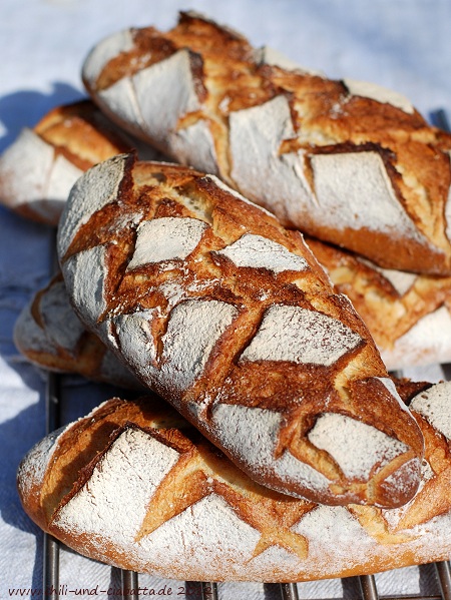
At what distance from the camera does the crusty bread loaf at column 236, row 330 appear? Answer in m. 0.49
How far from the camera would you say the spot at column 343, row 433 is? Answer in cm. 45
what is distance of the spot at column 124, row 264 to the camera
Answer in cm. 52
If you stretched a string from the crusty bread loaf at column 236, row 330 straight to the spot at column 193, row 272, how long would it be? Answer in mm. 39
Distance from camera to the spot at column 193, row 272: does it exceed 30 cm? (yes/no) Yes.
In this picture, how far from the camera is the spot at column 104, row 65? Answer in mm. 675
